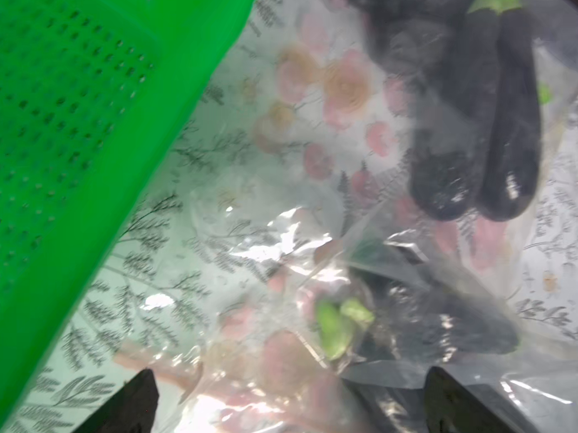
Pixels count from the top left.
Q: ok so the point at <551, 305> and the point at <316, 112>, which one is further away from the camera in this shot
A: the point at <551, 305>
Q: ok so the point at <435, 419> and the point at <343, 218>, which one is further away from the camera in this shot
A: the point at <343, 218>
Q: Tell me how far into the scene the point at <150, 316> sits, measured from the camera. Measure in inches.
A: 6.5 inches
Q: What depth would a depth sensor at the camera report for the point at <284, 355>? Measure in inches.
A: 7.3 inches
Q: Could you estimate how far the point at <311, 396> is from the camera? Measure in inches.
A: 7.4 inches
